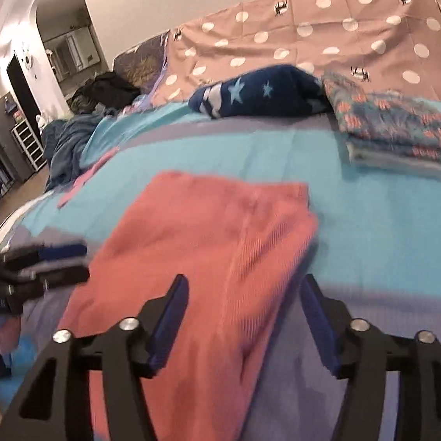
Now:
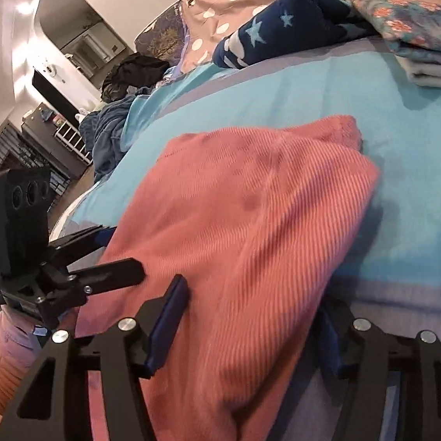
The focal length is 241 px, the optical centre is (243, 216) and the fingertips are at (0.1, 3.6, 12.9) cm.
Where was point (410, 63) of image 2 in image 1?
[354, 147]
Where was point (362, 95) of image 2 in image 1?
[314, 167]
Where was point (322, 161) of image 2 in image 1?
[285, 213]
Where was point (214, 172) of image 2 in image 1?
[203, 208]
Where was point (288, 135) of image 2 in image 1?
[262, 190]
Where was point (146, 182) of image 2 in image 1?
[136, 204]
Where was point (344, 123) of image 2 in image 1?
[301, 189]
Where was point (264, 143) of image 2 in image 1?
[243, 193]
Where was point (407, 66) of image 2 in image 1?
[351, 149]
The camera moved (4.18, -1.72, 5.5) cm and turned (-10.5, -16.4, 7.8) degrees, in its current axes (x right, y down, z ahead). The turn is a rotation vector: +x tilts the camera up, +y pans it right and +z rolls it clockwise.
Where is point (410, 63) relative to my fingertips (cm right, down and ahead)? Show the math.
Same point in image 1: (354, 147)
Lens distortion: too large to triangulate
Depth ≈ 12.2 cm
Right of the camera ≈ 12.8 cm
Down from the camera ≈ -11.8 cm
From the fingertips = (right, down, depth) - fingertips = (12.8, -11.8, 12.2) - (0.1, 3.6, 12.9) = (12.7, -15.4, -0.7) cm
Would the fingertips close on that exact spot? no
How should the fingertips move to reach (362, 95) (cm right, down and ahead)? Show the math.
Same point in image 1: (314, 167)
Lens distortion: too large to triangulate
Depth ≈ 16.0 cm
Right of the camera ≈ 9.6 cm
Down from the camera ≈ -9.8 cm
From the fingertips = (right, down, depth) - fingertips = (9.6, -9.8, 16.0) - (0.1, 3.6, 12.9) = (9.5, -13.4, 3.1) cm
Would the fingertips close on that exact spot? no
